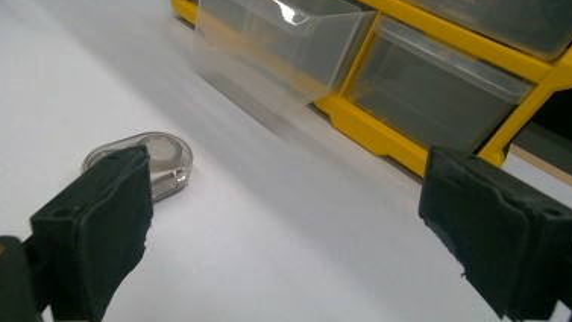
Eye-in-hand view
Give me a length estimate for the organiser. About 10.8 centimeters
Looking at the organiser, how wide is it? About 7.3 centimeters
